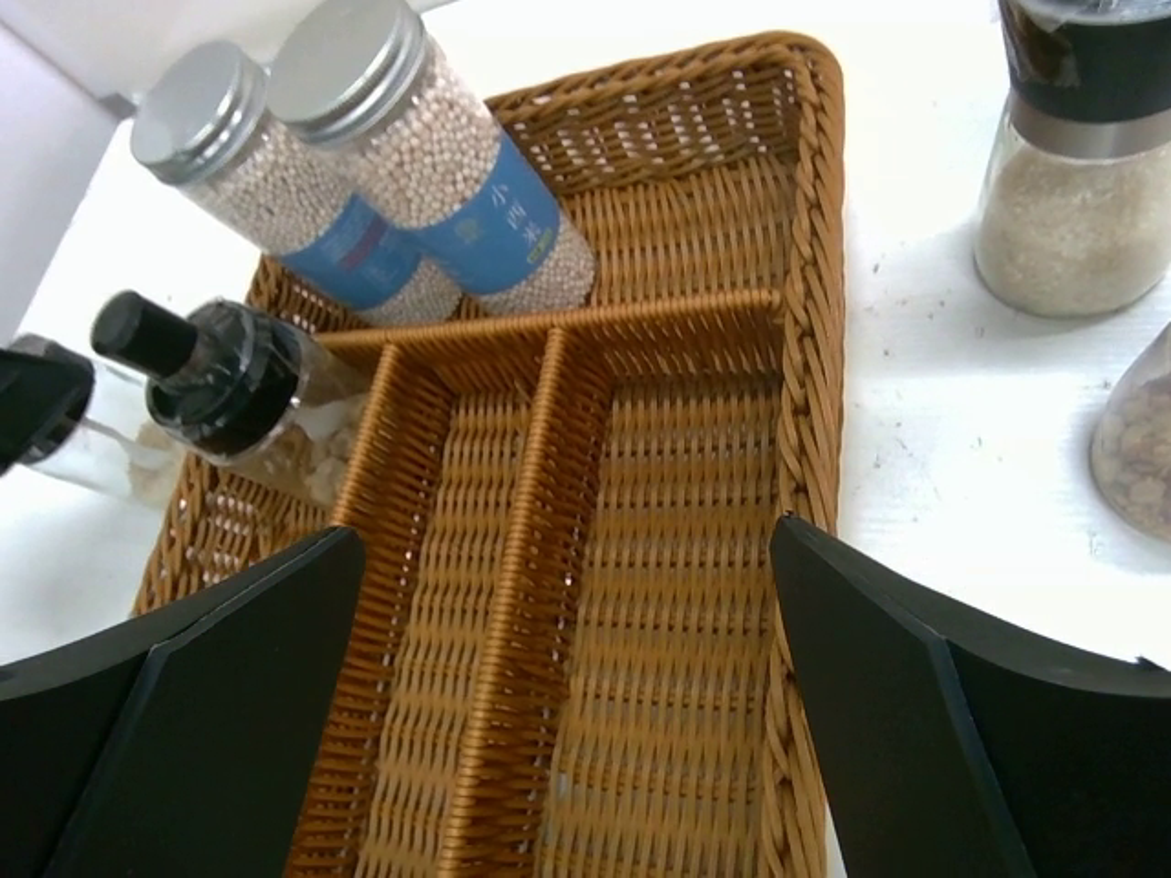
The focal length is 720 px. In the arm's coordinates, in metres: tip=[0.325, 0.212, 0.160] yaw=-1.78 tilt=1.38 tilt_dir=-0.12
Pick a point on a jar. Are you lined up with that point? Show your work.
Jar: pixel (1138, 439)
Where the gripper would land, going straight down: (734, 654)
Gap right in the picture ≈ 0.129 m
Gap up in the picture ≈ 0.041 m
Picture right, in the arm's axes = (cos(yaw), sin(yaw)) = (cos(-1.78), sin(-1.78)) = (-0.208, -0.978)
Picture up, in the arm's axes = (-sin(yaw), cos(yaw)) = (0.978, -0.208)
Move = gap right × picture right + gap up × picture up = 0.129 × (-0.208, -0.978) + 0.041 × (0.978, -0.208) = (0.013, -0.135) m
Target = tip + move = (0.325, 0.212) + (0.013, -0.135) = (0.338, 0.077) m
Length of the move = √(0.013² + (-0.135)²) = 0.136 m
Lined up (within 0.02 m)? 0.136 ≥ 0.02, so no
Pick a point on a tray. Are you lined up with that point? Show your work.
Tray: pixel (807, 366)
Where the gripper would land, going straight down: (734, 654)
Gap right in the picture ≈ 0.046 m
Gap up in the picture ≈ 0.075 m
Picture right, in the arm's axes = (cos(yaw), sin(yaw)) = (cos(-1.78), sin(-1.78)) = (-0.208, -0.978)
Picture up, in the arm's axes = (-sin(yaw), cos(yaw)) = (0.978, -0.208)
Move = gap right × picture right + gap up × picture up = 0.046 × (-0.208, -0.978) + 0.075 × (0.978, -0.208) = (0.064, -0.061) m
Target = tip + move = (0.325, 0.212) + (0.064, -0.061) = (0.389, 0.151) m
Length of the move = √(0.064² + (-0.061)²) = 0.088 m
Lined up (within 0.02 m)? 0.088 ≥ 0.02, so no
